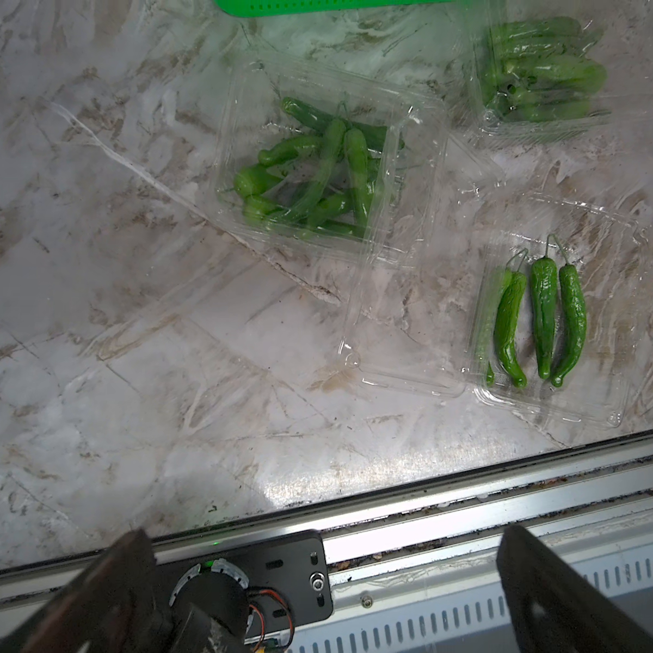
The small green pepper at (542, 270) sits 33.7 cm from the camera.
Distance from the claw tips to the container at (270, 78) is estimated at 36.6 cm.
Aligning the TCP with the small green pepper at (542, 270) requires a shift to the right.
